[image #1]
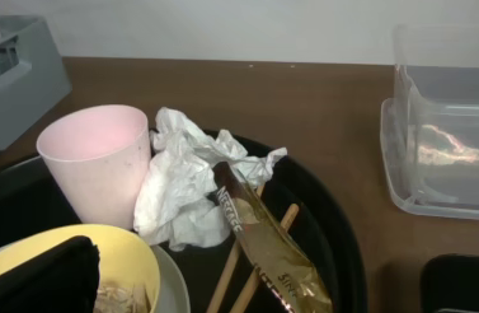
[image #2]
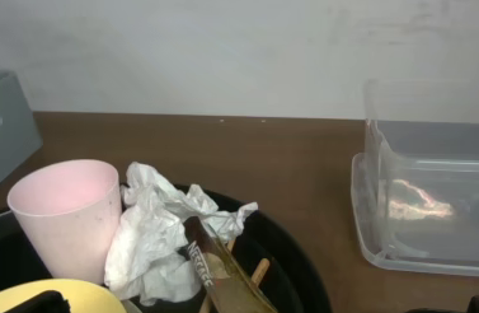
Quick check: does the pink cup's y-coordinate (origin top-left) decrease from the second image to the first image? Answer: yes
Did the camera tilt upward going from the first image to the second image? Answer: yes
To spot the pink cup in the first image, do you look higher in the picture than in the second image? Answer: yes
